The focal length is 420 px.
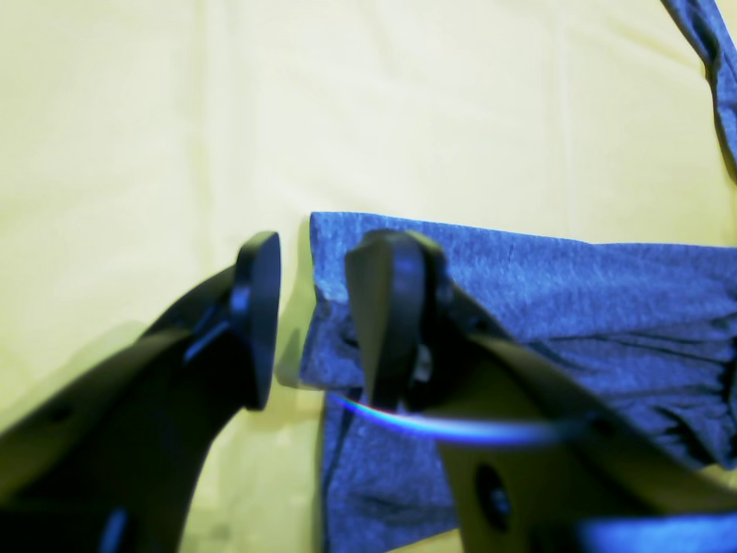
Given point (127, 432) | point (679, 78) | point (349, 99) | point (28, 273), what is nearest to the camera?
point (127, 432)

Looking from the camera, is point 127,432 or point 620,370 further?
point 620,370

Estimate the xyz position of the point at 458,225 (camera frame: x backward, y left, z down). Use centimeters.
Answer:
(-25.5, -5.3, -3.1)

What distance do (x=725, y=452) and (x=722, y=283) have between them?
0.428ft

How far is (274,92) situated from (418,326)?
0.583 feet

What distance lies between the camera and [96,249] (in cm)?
17.8

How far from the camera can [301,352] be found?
0.21m

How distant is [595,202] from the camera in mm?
308

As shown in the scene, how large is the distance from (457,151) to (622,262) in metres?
0.15

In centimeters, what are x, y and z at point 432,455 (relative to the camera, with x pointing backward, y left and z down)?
(-23.1, -3.5, 9.8)

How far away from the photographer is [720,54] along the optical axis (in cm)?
37.9

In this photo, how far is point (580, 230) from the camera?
300 millimetres

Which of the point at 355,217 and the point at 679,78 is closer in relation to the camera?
the point at 355,217

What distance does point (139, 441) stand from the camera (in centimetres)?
6.4

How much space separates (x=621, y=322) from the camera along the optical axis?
0.30 m

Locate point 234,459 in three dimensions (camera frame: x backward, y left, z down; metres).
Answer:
(-0.197, 0.065, 0.089)

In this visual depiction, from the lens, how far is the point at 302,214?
8.59 inches

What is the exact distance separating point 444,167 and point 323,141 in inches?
3.01

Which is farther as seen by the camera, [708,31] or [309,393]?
[708,31]

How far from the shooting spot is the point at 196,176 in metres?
0.20

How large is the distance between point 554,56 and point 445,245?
0.548ft

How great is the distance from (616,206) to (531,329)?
0.13 m

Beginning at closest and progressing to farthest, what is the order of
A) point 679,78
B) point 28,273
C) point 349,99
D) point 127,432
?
point 127,432, point 28,273, point 349,99, point 679,78
